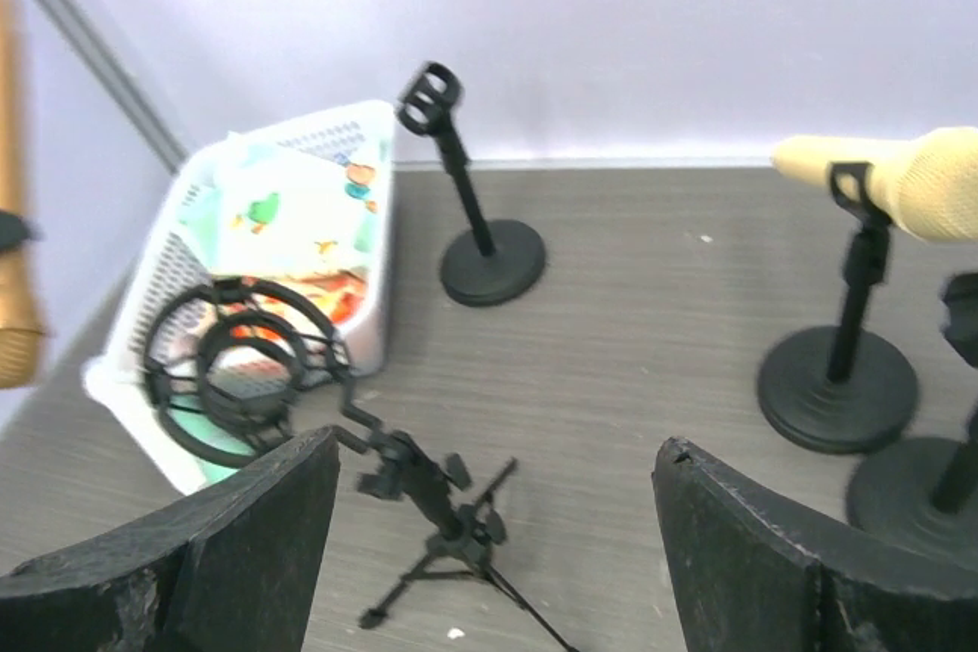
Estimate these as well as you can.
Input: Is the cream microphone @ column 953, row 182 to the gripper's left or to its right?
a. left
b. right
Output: b
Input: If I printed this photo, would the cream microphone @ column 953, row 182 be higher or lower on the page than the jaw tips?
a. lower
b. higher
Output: b
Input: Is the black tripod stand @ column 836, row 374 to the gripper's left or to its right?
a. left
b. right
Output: b
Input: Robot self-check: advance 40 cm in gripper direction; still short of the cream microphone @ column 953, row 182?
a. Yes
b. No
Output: b
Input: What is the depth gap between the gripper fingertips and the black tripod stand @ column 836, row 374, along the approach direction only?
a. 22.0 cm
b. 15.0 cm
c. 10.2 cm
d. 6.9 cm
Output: a
